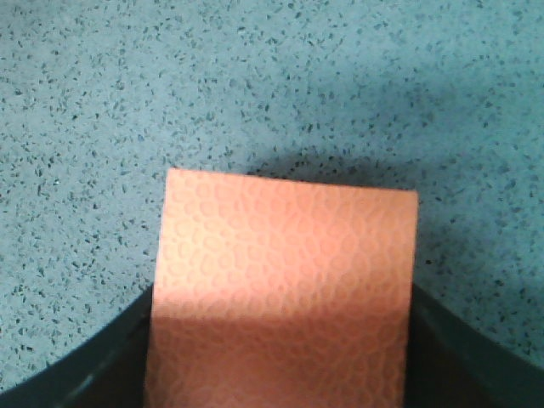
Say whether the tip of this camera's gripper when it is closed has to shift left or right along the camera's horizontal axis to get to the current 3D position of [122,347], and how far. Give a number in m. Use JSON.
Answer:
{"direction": "left", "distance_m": 0.030}

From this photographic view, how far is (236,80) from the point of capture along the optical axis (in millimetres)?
177

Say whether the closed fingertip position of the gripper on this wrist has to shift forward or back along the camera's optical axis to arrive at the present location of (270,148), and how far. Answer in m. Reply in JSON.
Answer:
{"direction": "forward", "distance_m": 0.055}

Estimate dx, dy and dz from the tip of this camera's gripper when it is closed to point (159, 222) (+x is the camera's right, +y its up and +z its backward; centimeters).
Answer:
(-4.9, 2.0, -5.8)

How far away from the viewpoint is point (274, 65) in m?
0.176

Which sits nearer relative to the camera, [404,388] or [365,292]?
[404,388]

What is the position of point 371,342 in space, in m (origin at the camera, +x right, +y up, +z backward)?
(0.019, -0.028, -0.079)

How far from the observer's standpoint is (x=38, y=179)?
0.184 meters

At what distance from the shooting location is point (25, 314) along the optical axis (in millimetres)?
178

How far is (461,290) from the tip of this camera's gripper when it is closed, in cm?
7.7

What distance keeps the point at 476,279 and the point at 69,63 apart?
0.191m

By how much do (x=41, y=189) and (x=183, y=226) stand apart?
0.123m

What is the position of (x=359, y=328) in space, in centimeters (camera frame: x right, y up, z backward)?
(1.8, -2.7, -8.5)

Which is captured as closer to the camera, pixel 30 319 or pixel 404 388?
pixel 404 388

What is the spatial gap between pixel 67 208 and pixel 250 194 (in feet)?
0.398

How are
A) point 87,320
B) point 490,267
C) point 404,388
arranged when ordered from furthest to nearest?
point 87,320 > point 490,267 > point 404,388

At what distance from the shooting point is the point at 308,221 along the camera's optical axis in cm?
9.2

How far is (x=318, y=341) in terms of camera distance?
0.088 metres

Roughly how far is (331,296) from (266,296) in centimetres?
1.4

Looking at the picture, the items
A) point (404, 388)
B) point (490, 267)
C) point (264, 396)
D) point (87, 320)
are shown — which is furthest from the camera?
point (87, 320)

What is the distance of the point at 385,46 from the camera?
0.170m

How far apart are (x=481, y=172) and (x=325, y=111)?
6.3 cm

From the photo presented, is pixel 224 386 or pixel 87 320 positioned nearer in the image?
pixel 224 386

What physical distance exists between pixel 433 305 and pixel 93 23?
0.183 metres

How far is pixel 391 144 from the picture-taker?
0.164m

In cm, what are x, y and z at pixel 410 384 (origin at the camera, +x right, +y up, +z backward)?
(2.2, -3.0, -6.5)

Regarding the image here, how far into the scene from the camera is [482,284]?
0.153 m
